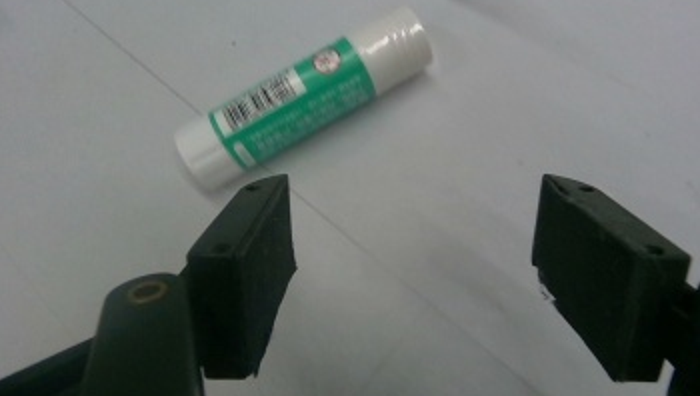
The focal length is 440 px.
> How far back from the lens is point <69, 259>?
I'd say 176 mm.
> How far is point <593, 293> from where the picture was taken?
I'd say 76 mm.
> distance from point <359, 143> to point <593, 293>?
My estimate is 107 mm.
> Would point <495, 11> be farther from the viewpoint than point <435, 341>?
Yep.
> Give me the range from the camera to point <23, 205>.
188 mm from the camera.
